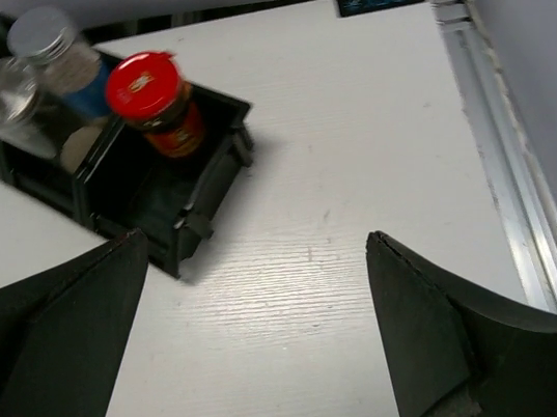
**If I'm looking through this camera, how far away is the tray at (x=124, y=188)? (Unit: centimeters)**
44 centimeters

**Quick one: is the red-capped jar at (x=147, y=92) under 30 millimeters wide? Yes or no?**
No

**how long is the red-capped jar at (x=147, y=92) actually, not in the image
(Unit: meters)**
0.11 meters

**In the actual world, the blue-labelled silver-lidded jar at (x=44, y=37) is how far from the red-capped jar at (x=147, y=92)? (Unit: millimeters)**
120 millimeters

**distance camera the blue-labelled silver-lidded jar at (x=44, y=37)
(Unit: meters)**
0.37 meters

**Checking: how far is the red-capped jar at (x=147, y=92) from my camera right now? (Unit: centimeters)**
34 centimeters

